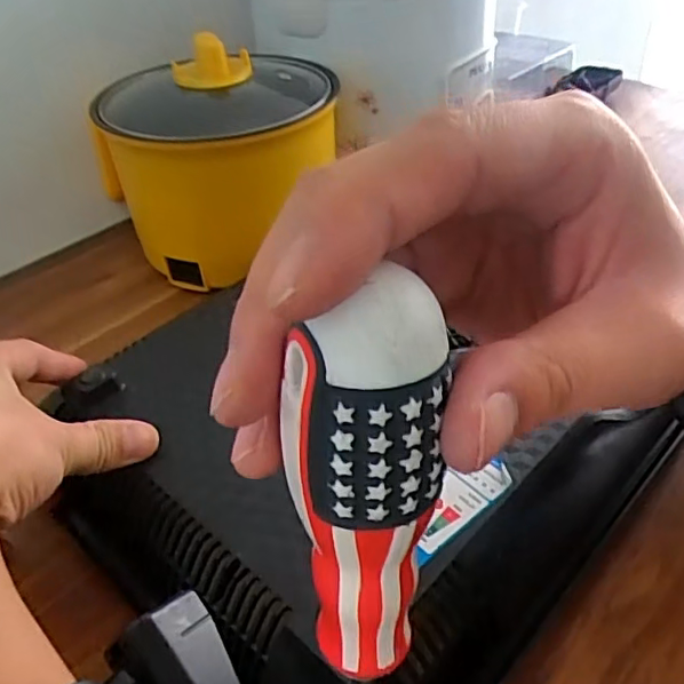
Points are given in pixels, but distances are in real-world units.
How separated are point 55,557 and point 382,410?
0.275 m

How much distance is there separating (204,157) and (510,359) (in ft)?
1.092

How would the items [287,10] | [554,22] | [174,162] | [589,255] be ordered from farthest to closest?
1. [554,22]
2. [287,10]
3. [174,162]
4. [589,255]

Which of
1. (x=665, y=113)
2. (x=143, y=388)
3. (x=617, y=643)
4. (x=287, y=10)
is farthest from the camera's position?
(x=665, y=113)

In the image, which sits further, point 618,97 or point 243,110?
point 618,97

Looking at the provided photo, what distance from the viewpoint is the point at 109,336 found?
1.584ft

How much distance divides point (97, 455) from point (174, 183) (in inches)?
8.31

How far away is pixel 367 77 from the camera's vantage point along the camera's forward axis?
53.3 centimetres

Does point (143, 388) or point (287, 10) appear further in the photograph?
point (287, 10)

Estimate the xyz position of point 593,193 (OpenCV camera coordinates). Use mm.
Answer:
(54, -32, 143)

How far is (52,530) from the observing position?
1.116 ft

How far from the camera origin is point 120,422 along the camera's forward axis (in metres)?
0.306

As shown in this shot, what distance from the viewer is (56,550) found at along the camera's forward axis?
13.11 inches

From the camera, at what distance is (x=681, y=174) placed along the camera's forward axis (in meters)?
0.609

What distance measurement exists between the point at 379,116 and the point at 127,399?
1.086 ft

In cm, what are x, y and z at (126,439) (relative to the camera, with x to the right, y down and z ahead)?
(-9.8, 4.4, 30.0)

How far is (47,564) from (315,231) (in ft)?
0.953

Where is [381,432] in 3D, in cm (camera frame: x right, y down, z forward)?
(0.7, 1.7, 12.3)

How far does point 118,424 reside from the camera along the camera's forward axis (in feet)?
0.995

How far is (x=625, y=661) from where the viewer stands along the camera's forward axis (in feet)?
0.896

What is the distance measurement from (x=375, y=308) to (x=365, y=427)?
2.2 centimetres

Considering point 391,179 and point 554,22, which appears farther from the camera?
point 554,22

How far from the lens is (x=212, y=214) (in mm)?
451
